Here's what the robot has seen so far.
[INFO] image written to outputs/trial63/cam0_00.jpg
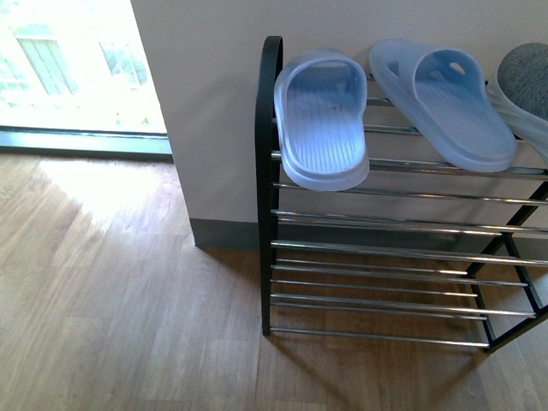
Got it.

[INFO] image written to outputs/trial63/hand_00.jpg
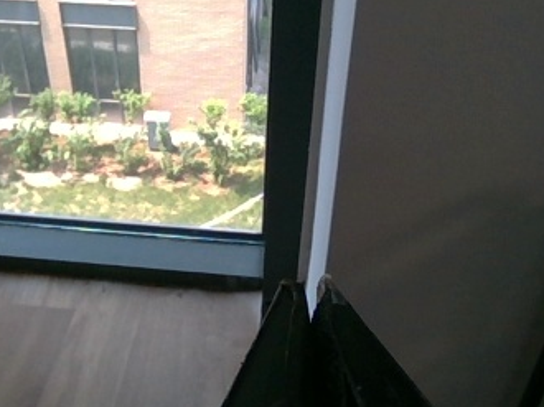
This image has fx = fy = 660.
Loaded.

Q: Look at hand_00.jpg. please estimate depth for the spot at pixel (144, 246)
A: About 44.4 in
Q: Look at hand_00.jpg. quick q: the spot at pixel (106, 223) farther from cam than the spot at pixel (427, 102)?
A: Yes
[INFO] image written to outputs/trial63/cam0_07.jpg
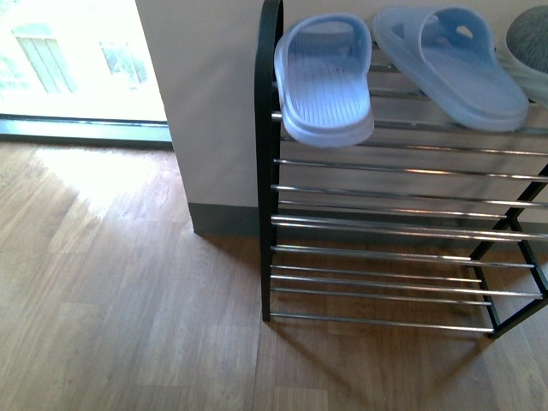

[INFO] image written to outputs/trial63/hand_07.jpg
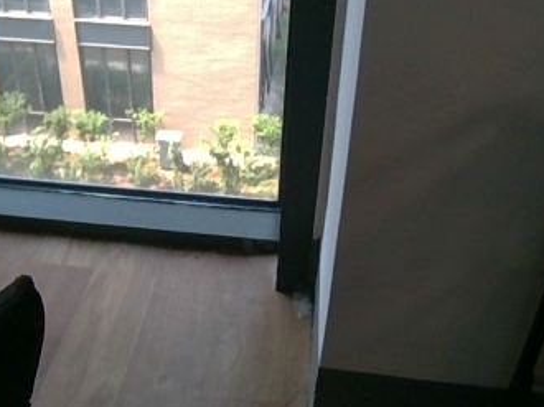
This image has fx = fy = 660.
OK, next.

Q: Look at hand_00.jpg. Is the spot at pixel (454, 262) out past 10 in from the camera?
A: Yes
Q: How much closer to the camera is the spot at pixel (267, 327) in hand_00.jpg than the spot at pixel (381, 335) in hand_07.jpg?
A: 24.8 in
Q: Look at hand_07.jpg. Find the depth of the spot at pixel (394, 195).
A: About 23.6 in
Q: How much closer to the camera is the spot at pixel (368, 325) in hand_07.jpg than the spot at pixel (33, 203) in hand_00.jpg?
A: 17.3 in
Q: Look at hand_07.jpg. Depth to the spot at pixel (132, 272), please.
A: About 39.8 in
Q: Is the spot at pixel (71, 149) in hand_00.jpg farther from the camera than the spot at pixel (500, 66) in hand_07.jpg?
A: Yes
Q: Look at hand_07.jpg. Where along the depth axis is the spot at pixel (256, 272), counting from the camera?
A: About 39.8 in
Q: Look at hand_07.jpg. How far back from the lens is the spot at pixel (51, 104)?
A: About 42.5 in
